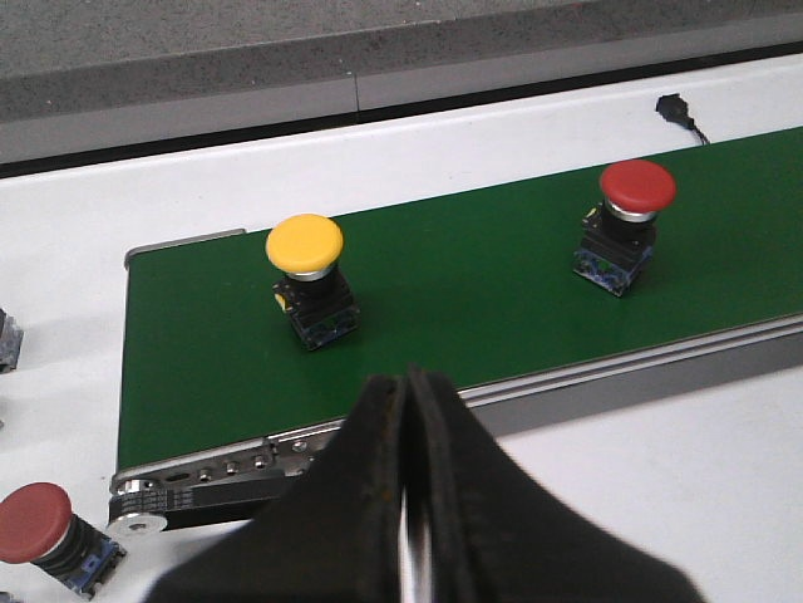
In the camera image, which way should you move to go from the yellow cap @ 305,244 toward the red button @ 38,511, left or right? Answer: Left
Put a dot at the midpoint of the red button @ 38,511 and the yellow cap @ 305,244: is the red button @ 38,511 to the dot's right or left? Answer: Left
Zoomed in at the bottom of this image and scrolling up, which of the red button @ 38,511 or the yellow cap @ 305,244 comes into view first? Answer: The red button
